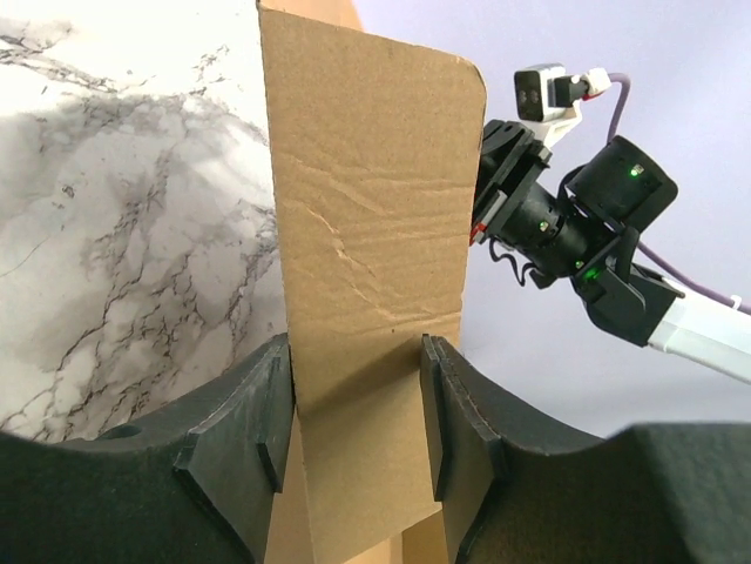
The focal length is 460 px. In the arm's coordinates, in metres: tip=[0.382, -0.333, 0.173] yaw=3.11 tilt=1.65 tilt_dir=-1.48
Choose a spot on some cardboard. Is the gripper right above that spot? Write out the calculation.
Cardboard: pixel (377, 116)
Spot straight below the gripper: (358, 346)
Offset right in the picture ≈ -0.054 m, after correcting for the viewing angle (in raw pixels, the point is right of the landing spot)
Offset up in the picture ≈ 0.019 m
Picture right, in the arm's axes = (cos(yaw), sin(yaw)) = (cos(3.11), sin(3.11)) = (-1.000, 0.032)
Picture up, in the arm's axes = (-sin(yaw), cos(yaw)) = (-0.032, -1.000)
Move = offset right × picture right + offset up × picture up = -0.054 × (-1.000, 0.032) + 0.019 × (-0.032, -1.000) = (0.053, -0.021) m
New position = tip + move = (0.382, -0.333) + (0.053, -0.021) = (0.435, -0.354) m
Length of the move = √(0.053² + (-0.021)²) = 0.057 m
Lined up (within 0.02 m)? 0.057 ≥ 0.02, so no
